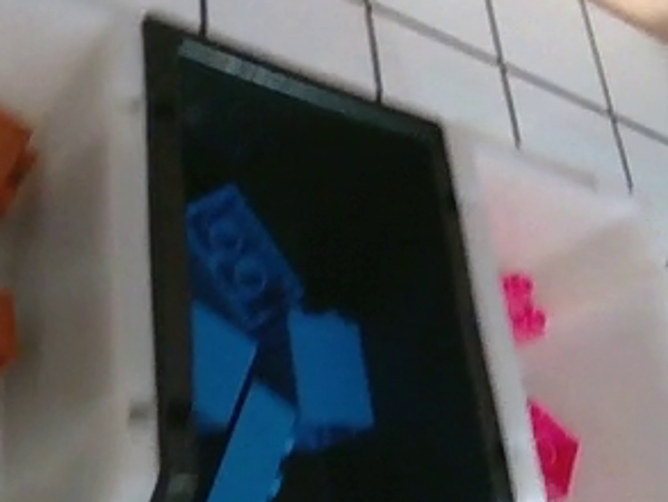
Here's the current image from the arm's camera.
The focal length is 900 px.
### Is pixel (618, 368) or pixel (286, 341) the nearer one?
Options: pixel (286, 341) | pixel (618, 368)
pixel (286, 341)

### please estimate depth for pixel (188, 124)
Options: 15.1 centimeters | 57.2 centimeters | 29.4 centimeters
29.4 centimeters

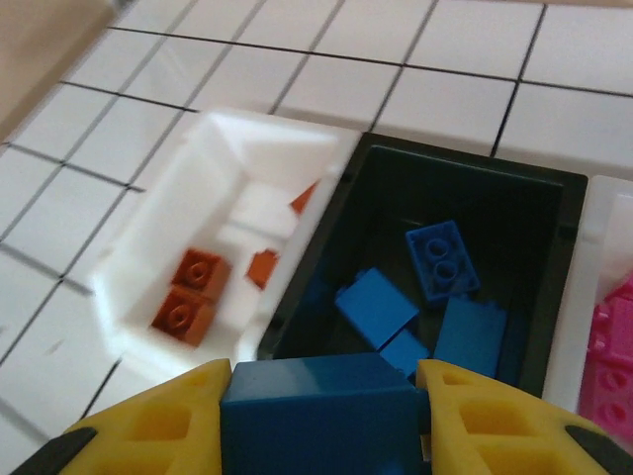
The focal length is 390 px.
### Is pixel (244, 347) or pixel (614, 151) the nearer one?
Options: pixel (614, 151) | pixel (244, 347)
pixel (244, 347)

### please estimate depth for pixel (181, 154)
Options: 55.0 centimeters | 115.3 centimeters | 26.2 centimeters | 12.5 centimeters
26.2 centimeters

